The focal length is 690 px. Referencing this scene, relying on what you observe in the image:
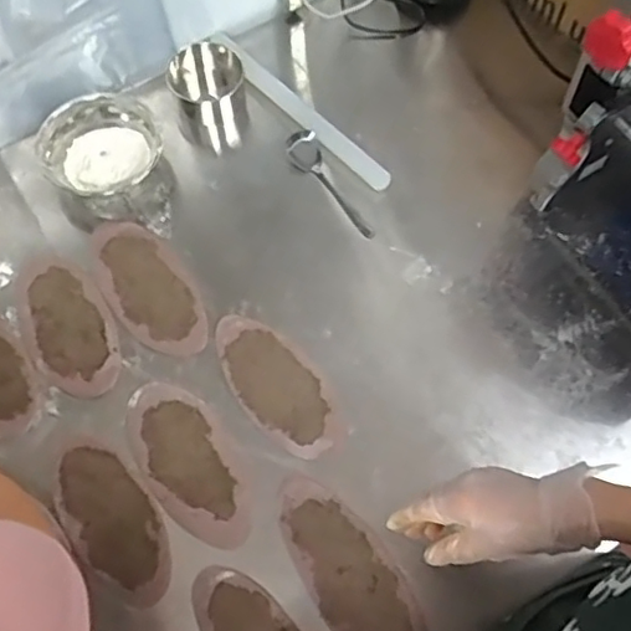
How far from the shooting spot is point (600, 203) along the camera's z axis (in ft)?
2.821

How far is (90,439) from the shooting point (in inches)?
28.81

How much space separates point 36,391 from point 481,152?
678 mm

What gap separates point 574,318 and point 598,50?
1.053 feet

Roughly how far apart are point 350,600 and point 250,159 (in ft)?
1.720

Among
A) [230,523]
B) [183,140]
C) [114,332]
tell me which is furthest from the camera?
[183,140]

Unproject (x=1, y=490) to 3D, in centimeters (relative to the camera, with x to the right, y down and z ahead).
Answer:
(-27.7, 15.4, 60.9)

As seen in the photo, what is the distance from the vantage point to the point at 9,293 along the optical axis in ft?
2.595

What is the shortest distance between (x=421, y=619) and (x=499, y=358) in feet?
0.948

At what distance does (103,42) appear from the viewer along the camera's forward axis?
83.6 centimetres

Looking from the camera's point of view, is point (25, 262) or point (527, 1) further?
point (527, 1)

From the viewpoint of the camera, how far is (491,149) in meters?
1.027

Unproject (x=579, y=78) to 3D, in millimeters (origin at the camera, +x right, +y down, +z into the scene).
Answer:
(257, -231, 681)

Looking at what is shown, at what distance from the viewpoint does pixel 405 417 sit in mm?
748

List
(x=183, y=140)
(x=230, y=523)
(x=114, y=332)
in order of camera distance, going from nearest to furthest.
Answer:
(x=230, y=523)
(x=114, y=332)
(x=183, y=140)

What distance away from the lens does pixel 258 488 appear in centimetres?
71.3

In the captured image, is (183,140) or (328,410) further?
(183,140)

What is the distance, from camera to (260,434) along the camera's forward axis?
735 millimetres

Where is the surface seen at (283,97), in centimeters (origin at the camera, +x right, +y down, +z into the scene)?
(-4.1, -28.1, 89.7)

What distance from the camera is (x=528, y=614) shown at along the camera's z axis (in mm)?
541

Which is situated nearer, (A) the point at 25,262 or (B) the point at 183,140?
(A) the point at 25,262

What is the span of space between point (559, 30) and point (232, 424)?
0.700m

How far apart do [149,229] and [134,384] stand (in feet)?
0.642
